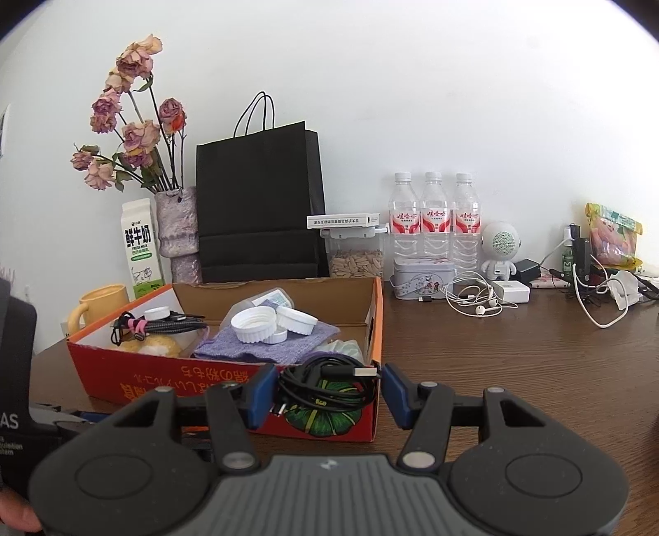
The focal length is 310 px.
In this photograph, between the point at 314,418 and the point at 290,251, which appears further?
the point at 290,251

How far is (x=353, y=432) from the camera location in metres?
0.209

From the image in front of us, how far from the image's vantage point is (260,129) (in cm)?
59.6

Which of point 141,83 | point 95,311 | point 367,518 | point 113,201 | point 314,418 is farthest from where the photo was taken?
point 113,201

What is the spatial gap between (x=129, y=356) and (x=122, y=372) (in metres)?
0.026

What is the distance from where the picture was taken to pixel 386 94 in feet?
1.758

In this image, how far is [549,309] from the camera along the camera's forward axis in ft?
1.386

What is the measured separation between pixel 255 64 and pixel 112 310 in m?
0.617

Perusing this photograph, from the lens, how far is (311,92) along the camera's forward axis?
56.2 cm

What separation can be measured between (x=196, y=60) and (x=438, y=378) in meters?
0.886

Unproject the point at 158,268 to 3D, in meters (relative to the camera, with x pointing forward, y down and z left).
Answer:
(0.596, -0.065, 0.377)

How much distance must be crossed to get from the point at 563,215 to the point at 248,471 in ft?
2.488

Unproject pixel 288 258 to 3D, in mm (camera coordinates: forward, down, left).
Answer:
(564, -73, 77)

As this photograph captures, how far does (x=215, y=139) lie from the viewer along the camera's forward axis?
0.629 meters

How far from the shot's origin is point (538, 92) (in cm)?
45.5

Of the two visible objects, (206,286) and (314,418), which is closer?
(314,418)

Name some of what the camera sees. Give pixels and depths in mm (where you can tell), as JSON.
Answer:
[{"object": "black paper bag", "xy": [257, 198], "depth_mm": 546}, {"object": "coiled black cable", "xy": [325, 389]}]

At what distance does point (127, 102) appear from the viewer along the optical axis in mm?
623
